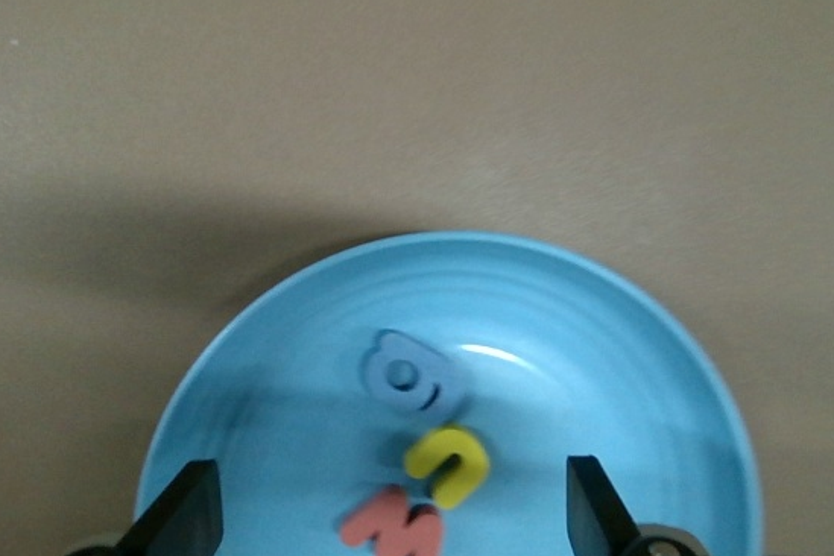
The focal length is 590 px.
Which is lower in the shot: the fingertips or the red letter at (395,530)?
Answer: The red letter at (395,530).
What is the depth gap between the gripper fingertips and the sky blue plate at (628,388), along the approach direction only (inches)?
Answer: 1.3 in.
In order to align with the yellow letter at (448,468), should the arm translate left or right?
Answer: Right.
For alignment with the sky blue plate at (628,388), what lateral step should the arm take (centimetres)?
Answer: 7.6 cm to the right.
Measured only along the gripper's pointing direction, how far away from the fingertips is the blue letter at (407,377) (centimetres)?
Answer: 3.6 cm.
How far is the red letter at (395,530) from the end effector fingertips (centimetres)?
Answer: 4.5 cm.
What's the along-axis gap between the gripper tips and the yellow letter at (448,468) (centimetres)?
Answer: 3.3 cm.
